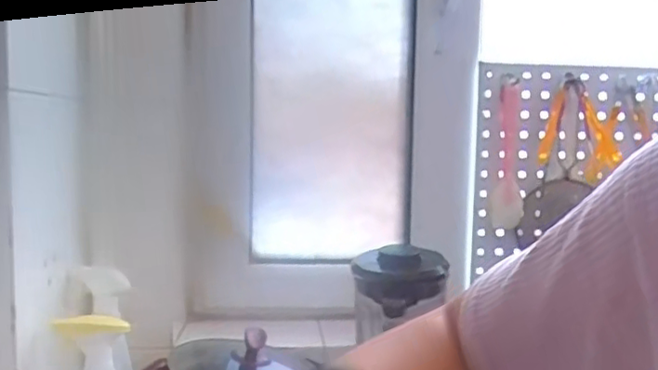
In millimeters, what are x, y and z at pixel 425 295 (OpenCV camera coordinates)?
(141, 161, 908)

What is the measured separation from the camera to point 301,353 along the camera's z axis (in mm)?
983

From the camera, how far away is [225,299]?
4.136 ft

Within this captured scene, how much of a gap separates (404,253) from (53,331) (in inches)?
19.76

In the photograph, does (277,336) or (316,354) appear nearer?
(316,354)

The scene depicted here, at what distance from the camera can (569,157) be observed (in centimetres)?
113.0

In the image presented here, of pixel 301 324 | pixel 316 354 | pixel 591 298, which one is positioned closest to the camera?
pixel 591 298

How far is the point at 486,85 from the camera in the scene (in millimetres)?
1111

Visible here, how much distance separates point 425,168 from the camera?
3.866ft

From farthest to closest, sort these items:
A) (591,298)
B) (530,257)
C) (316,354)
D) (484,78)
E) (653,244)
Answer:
(484,78) > (316,354) > (530,257) > (591,298) > (653,244)

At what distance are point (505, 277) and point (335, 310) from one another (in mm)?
959

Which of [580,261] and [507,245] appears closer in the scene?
[580,261]

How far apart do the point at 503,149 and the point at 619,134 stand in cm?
22.4

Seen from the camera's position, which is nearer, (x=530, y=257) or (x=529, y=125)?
(x=530, y=257)

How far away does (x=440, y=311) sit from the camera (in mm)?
392

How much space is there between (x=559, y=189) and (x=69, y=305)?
854mm

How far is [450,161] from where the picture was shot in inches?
47.54

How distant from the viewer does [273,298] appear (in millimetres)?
1263

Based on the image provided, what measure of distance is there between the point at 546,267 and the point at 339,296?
104.2 cm

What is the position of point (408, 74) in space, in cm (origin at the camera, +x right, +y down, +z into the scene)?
(15.7, -21.8, 122.7)

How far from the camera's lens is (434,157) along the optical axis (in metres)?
1.173

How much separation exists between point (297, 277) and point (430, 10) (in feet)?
1.892

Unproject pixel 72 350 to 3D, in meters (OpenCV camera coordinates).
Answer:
(-0.318, 0.206, 0.770)
